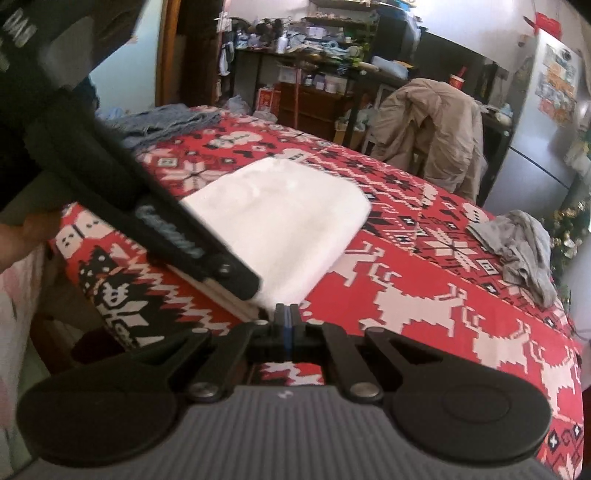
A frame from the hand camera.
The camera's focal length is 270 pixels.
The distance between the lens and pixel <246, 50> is 1.87 m.
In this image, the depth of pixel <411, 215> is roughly 0.39 m.
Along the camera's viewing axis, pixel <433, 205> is 0.44 m out.
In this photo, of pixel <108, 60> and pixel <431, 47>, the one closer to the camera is pixel <108, 60>.
